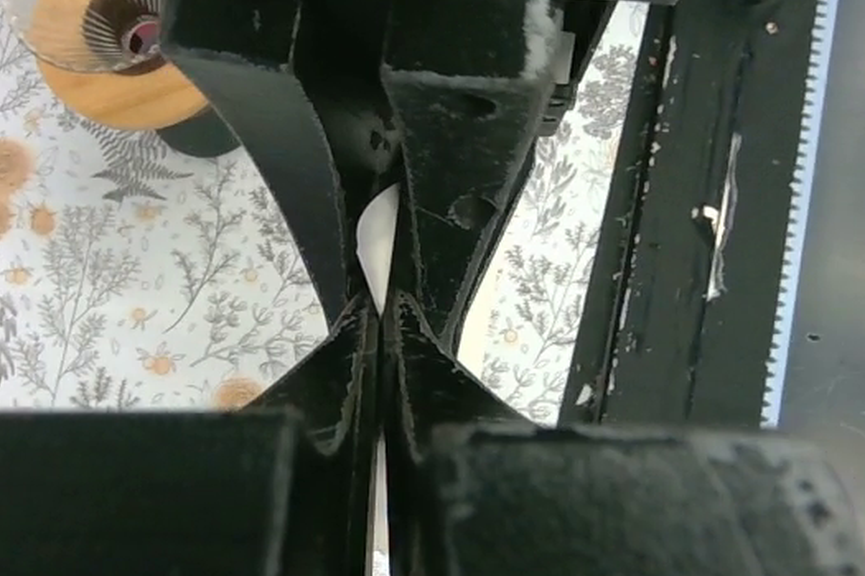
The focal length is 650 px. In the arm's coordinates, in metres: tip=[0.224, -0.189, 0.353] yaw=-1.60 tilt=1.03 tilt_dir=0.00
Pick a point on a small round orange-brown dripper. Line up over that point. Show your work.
Small round orange-brown dripper: at (81, 43)
Going straight down, the gripper lands at: (406, 316)
Offset right in the picture ≈ -0.182 m
Offset up in the picture ≈ 0.152 m
Picture right, in the arm's axes = (cos(yaw), sin(yaw)) = (cos(-1.60), sin(-1.60)) = (-0.029, -1.000)
Picture up, in the arm's axes = (-sin(yaw), cos(yaw)) = (1.000, -0.029)
Move = offset right · picture right + offset up · picture up = -0.182 · (-0.029, -1.000) + 0.152 · (1.000, -0.029) = (0.157, 0.178) m
Goal = tip + move = (0.224, -0.189) + (0.157, 0.178) = (0.381, -0.011) m
Distance to move = √(0.157² + 0.178²) = 0.237 m
Lined up to begin with (within 0.02 m)? 0.237 ≥ 0.02, so no
